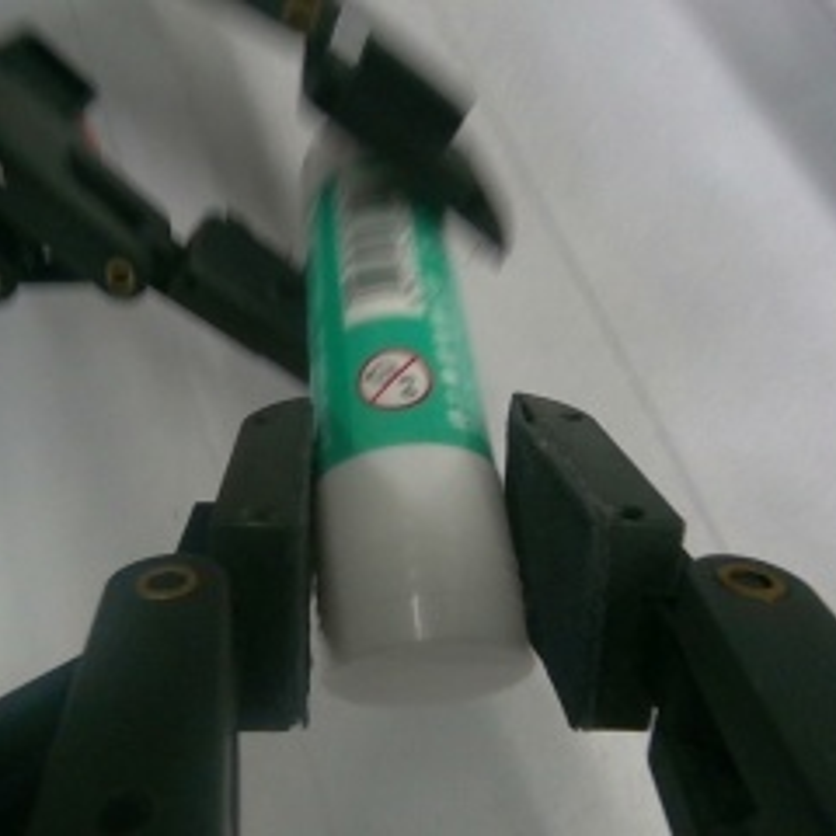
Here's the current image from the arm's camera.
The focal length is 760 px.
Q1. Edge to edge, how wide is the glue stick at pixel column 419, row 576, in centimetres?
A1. 1.9 cm

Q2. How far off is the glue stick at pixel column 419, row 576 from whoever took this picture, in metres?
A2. 0.079 m

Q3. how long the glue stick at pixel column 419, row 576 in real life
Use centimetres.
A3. 6.4 cm

